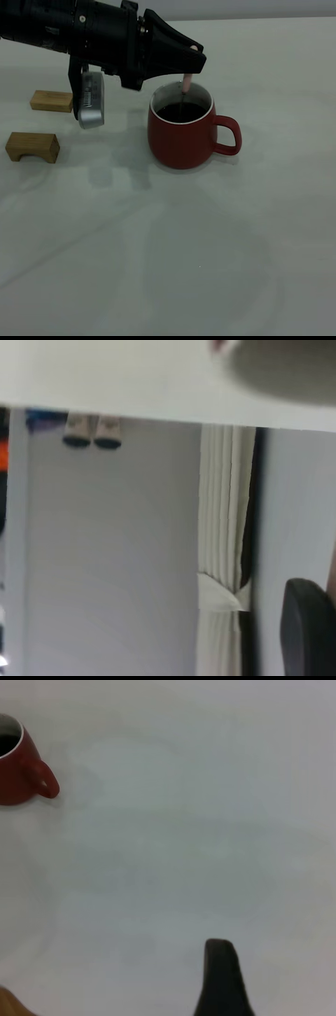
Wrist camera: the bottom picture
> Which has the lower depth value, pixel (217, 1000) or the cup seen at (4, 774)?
Pixel (217, 1000)
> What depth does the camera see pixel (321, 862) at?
54.8 centimetres
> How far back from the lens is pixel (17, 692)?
67.6 centimetres
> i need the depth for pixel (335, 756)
63.7 centimetres
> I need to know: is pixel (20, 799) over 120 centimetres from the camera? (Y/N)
N
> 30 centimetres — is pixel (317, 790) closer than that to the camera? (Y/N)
N
